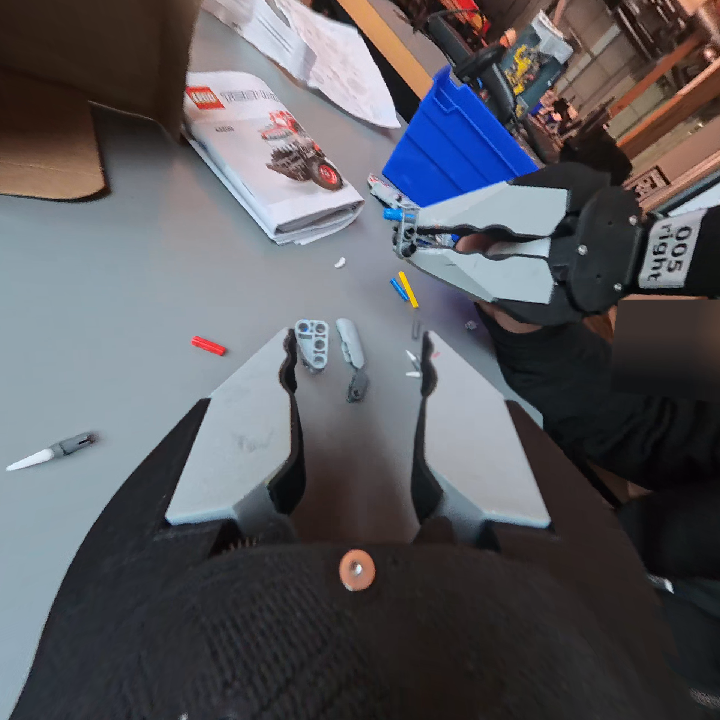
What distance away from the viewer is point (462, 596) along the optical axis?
1.84 inches

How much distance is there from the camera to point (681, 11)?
4036mm

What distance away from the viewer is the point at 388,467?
185 millimetres

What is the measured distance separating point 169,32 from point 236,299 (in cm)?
14.5

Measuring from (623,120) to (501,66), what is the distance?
6.169 metres

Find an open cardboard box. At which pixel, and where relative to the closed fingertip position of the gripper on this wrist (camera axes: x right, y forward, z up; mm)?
(97,58), offset (-142, 12, 149)

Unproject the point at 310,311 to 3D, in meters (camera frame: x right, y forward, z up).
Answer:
(-0.034, 0.206, 0.033)

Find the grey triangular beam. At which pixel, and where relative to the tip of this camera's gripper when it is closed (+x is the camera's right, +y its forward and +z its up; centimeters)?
[312,345], offset (-3.0, 4.1, -0.5)

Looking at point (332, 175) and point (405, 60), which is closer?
point (332, 175)

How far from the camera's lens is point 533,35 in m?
0.633

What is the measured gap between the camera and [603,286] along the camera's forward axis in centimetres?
18.9

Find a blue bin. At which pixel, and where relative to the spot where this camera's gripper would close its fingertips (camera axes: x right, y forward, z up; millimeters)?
(448, 152), offset (99, 186, 218)

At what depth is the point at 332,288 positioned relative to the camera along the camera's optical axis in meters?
0.230

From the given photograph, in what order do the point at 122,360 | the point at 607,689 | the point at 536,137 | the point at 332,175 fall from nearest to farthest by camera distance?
the point at 607,689 → the point at 122,360 → the point at 332,175 → the point at 536,137

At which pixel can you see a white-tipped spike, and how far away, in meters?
(49, 453), 0.103 meters

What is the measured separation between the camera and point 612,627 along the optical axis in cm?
4.7

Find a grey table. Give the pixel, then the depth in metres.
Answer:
(117, 272), 0.146 metres

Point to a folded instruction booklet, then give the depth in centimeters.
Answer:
(272, 156), 22.2 centimeters

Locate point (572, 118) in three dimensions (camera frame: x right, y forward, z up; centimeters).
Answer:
(294.2, 419.0, 334.7)

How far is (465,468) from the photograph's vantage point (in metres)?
0.071

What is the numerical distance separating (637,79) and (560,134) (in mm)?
2820

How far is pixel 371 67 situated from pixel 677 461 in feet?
2.152

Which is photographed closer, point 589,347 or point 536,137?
point 589,347
